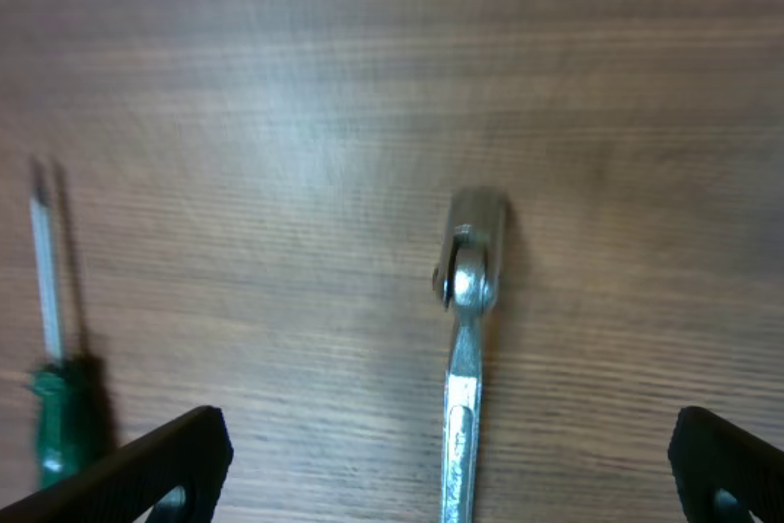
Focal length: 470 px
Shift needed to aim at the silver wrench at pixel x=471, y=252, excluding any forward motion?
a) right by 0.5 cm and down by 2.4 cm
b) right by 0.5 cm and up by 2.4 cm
b
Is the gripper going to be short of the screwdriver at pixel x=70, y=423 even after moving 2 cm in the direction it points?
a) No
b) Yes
b
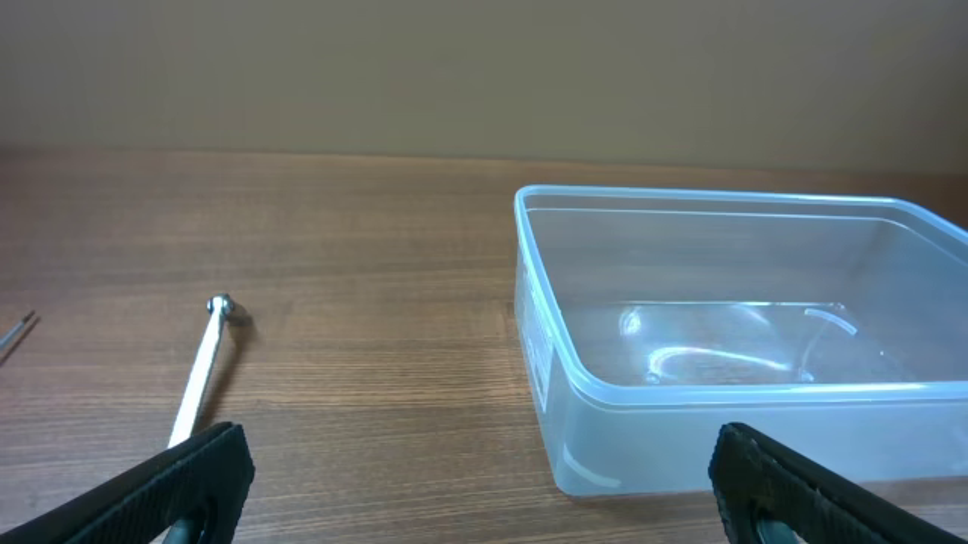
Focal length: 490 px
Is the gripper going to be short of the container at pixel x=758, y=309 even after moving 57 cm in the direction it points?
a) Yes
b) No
b
